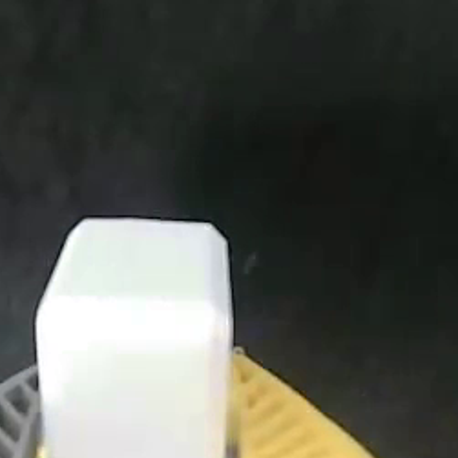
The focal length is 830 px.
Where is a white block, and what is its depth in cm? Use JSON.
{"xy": [132, 433], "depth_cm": 10.2}
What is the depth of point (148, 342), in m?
0.096
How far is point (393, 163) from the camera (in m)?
0.127
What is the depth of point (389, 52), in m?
0.122
